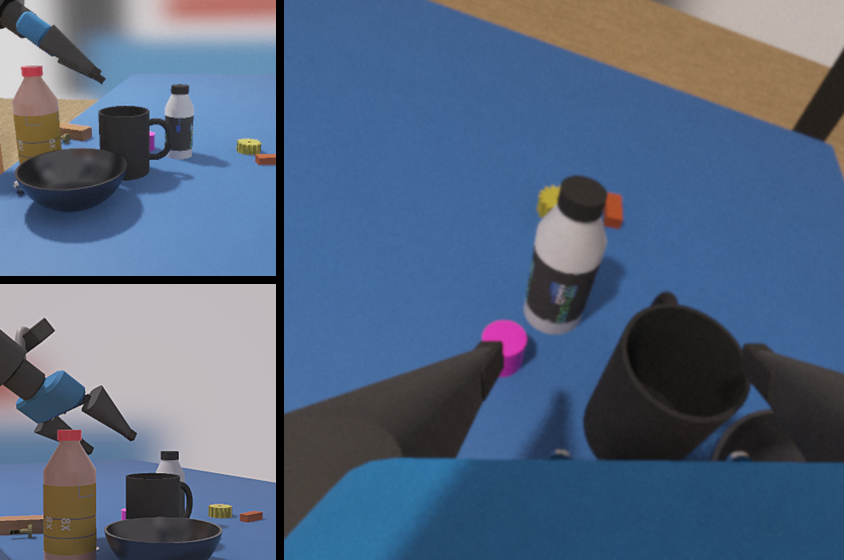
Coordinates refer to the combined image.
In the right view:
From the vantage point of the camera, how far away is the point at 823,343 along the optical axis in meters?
0.387

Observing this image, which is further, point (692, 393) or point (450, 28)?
point (450, 28)

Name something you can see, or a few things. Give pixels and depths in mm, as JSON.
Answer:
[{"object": "mug", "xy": [671, 373], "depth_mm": 294}, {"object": "bottle", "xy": [567, 256], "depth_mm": 276}, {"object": "block", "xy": [613, 211], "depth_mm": 441}, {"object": "cylinder", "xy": [510, 343], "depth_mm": 292}]

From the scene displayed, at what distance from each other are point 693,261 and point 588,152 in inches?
7.80

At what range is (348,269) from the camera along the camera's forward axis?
13.66 inches

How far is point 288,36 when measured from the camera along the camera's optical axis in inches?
22.42

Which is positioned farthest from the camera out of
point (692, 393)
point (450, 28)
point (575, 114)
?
point (450, 28)

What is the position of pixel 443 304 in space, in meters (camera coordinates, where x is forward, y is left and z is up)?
(0.340, 0.093, -0.021)

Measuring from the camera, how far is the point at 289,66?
0.525 metres

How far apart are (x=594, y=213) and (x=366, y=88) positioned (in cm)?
40.0

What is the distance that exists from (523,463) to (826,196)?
0.657 meters

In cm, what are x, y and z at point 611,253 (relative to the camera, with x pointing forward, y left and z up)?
(41.6, -4.8, 2.5)

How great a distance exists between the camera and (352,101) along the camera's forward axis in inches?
19.82

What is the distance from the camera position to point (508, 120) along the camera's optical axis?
21.41 inches

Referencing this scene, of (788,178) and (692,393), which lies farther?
(788,178)

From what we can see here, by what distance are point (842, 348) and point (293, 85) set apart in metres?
0.635

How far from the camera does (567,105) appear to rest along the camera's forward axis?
601 mm

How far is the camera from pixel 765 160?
0.616 metres
